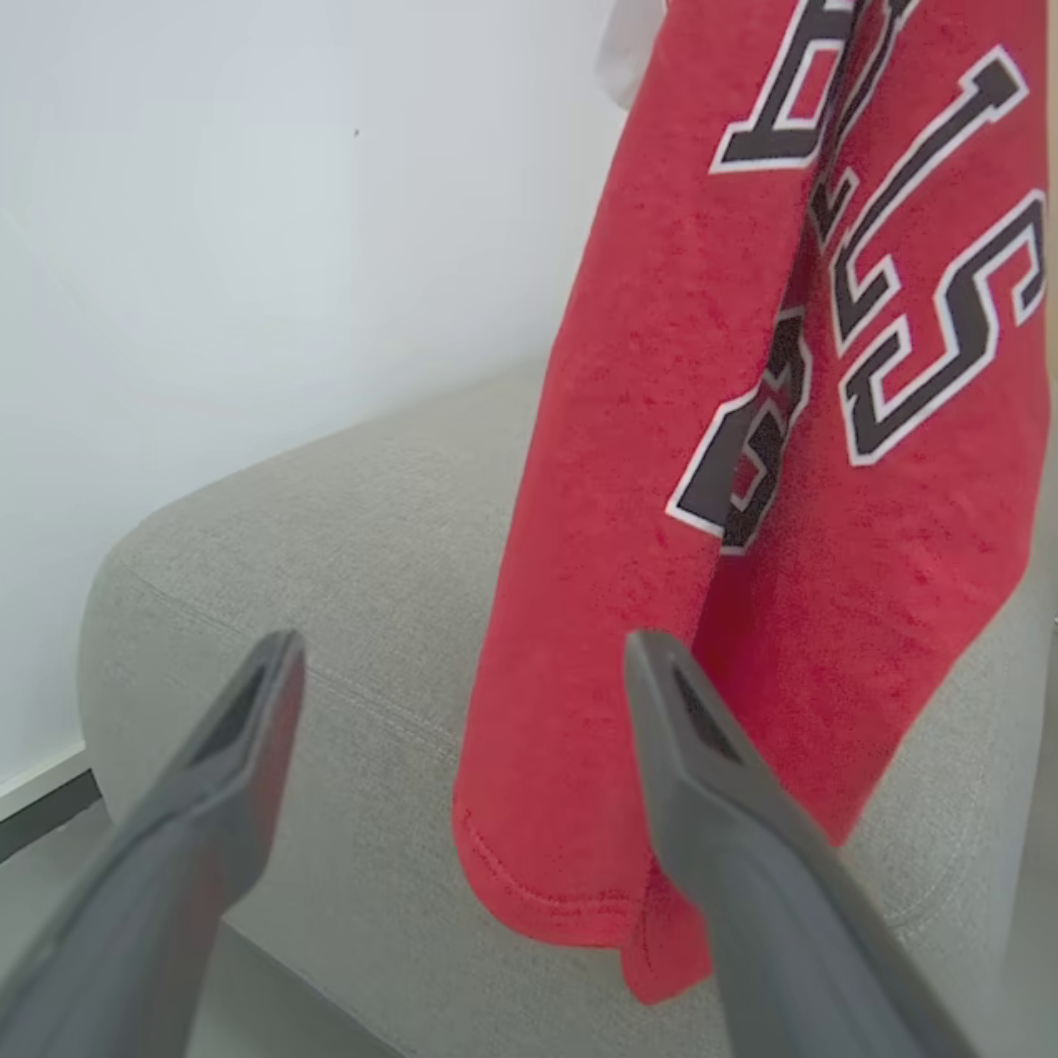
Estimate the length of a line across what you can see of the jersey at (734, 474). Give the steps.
True size ~ 12.0 cm
Edge pixels: (534, 428), (1030, 542)
Size in the image = sqrt((1030 - 534)**2 + (542 - 428)**2) = 509 px
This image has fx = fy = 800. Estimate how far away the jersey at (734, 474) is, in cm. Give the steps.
Distance = focal length * true size / size in the image = 800 * 12.0 / 509 = 18.9 cm
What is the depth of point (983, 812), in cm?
34.1
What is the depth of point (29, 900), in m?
0.615
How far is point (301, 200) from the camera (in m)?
0.728
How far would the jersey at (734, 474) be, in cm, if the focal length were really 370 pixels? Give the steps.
Distance = focal length * true size / size in the image = 370 * 12.0 / 509 = 8.7 cm
